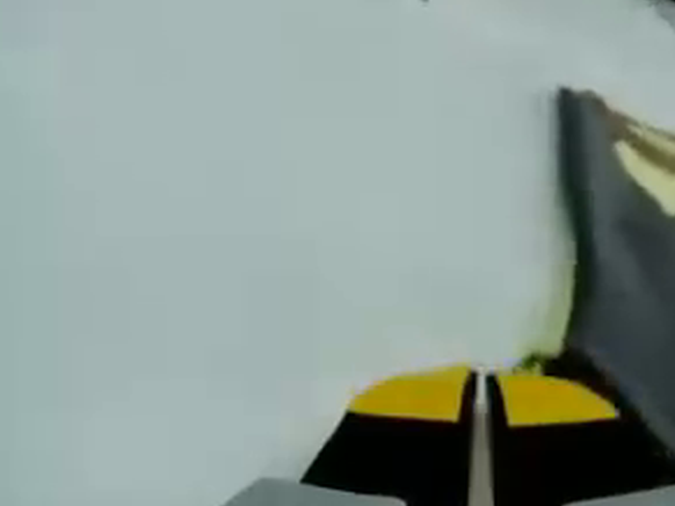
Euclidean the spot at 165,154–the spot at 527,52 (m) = 0.278
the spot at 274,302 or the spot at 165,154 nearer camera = spot at 274,302
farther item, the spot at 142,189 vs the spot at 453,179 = spot at 453,179
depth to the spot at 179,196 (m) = 0.152
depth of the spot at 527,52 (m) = 0.320
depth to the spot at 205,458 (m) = 0.106
